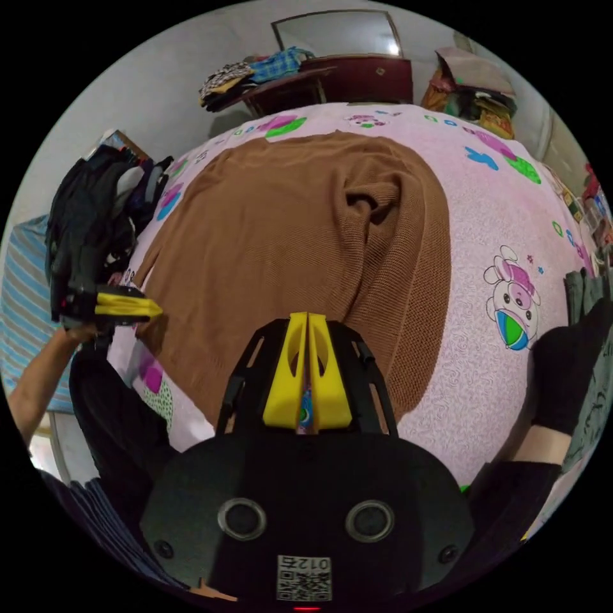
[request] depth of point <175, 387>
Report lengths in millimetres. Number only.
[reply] 231
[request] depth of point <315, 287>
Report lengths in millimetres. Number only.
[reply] 192
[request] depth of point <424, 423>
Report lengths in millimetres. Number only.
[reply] 131
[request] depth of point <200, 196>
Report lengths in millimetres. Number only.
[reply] 329
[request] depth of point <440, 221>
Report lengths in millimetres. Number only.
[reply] 153
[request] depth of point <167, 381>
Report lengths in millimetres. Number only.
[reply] 240
